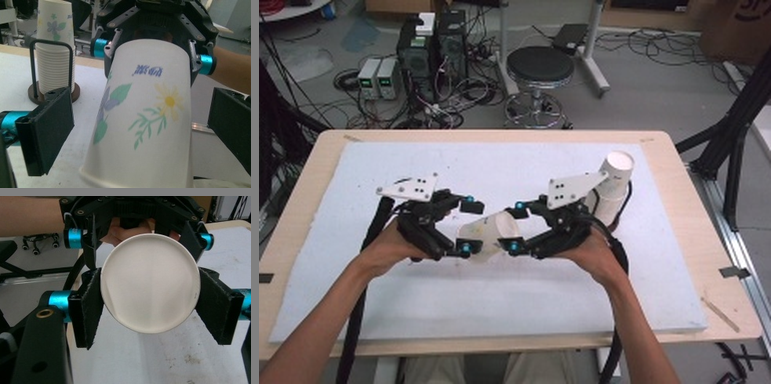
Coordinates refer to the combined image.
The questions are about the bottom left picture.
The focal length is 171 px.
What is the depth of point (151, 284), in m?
0.10
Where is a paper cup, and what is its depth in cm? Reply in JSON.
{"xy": [150, 282], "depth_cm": 9.9}
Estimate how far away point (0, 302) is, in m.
1.39
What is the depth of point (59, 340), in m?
0.06
